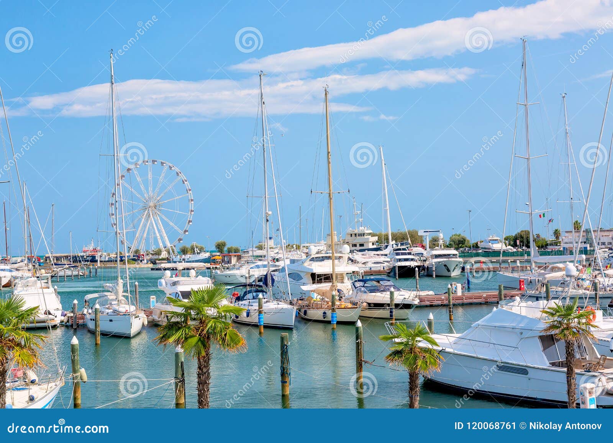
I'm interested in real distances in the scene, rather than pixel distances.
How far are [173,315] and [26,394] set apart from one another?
5198 millimetres

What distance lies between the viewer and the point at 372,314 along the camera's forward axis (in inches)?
1501

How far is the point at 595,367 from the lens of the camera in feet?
61.2

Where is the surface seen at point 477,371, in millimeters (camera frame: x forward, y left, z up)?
(20703, -5642, -4953)

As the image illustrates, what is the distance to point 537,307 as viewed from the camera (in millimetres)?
20875

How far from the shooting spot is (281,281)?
46.4 metres

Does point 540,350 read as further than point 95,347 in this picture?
No

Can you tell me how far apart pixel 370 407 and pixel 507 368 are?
459 centimetres

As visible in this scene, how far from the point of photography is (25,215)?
2405 cm

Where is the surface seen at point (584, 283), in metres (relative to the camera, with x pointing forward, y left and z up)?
(39.00, -17.25, -3.83)

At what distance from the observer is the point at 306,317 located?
38.0 metres

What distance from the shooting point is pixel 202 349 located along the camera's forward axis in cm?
1548

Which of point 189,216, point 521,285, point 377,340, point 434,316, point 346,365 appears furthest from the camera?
point 189,216

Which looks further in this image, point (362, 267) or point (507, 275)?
point (362, 267)

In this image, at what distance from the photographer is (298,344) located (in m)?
32.0

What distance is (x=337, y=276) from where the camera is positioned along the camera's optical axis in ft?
141

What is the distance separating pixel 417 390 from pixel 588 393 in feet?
15.2

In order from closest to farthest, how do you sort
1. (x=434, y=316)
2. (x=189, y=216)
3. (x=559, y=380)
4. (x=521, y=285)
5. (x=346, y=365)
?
1. (x=559, y=380)
2. (x=346, y=365)
3. (x=434, y=316)
4. (x=521, y=285)
5. (x=189, y=216)

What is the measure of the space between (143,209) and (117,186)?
3745 centimetres

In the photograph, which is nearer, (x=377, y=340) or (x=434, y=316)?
(x=377, y=340)

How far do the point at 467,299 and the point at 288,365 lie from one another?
91.3 feet

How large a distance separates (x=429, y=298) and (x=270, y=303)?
581 inches

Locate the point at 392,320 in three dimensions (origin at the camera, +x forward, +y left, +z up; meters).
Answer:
(37.31, -5.09, -5.90)
